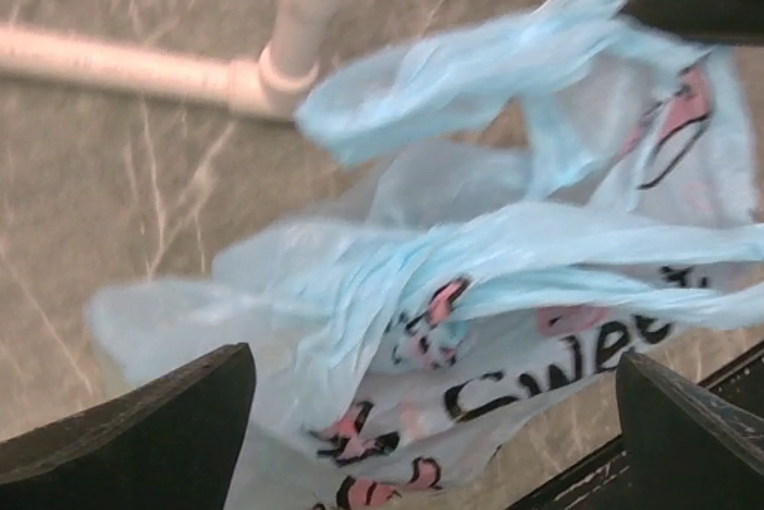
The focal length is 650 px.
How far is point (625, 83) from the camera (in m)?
0.262
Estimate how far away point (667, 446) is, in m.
0.115
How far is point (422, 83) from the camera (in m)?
0.215
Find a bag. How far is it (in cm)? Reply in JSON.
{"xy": [437, 298], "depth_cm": 21.6}
